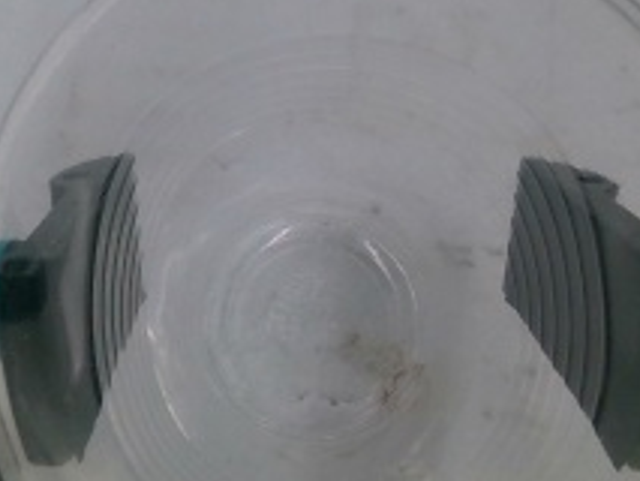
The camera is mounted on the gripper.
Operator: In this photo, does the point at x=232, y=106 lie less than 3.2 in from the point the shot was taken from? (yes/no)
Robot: No.
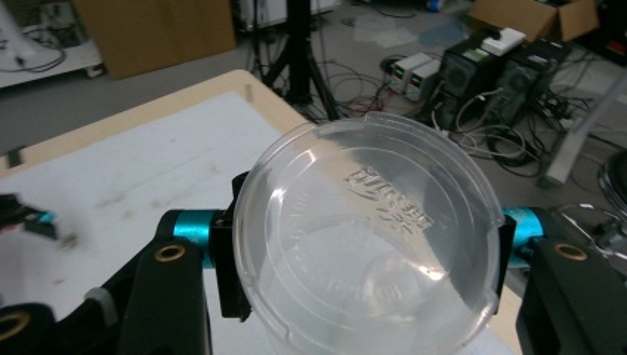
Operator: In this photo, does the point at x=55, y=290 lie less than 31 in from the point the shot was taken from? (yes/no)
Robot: Yes.
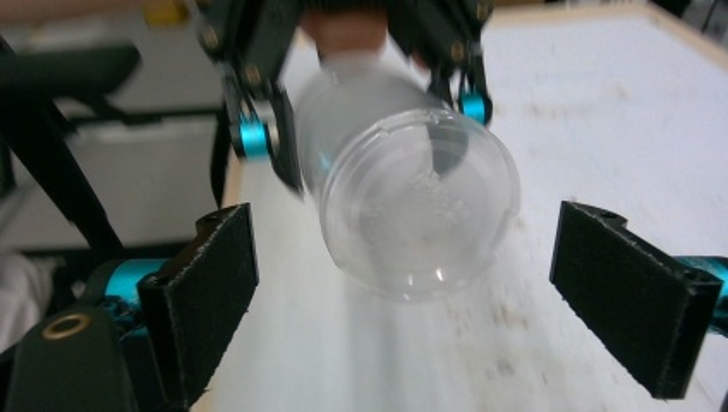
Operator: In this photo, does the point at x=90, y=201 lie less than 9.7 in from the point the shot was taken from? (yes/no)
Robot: No.
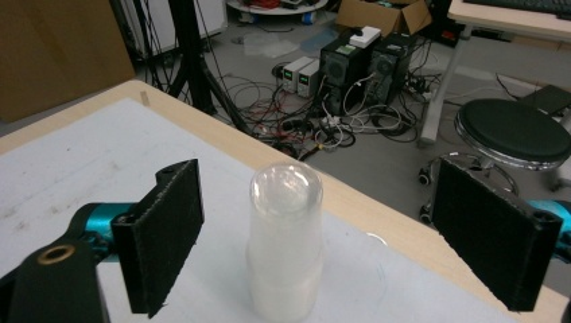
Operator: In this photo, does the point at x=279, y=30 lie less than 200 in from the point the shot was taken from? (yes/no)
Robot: Yes.
